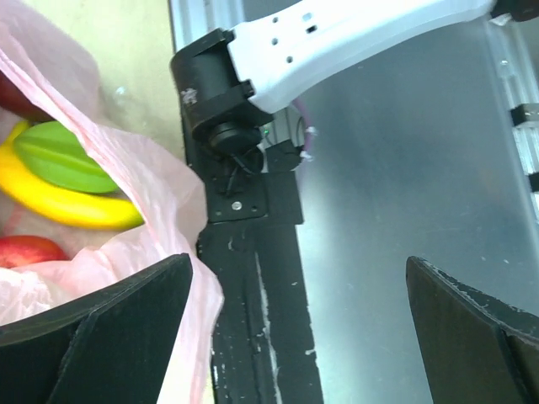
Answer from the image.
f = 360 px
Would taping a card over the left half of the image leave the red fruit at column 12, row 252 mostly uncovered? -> no
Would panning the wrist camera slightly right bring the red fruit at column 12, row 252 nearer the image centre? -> no
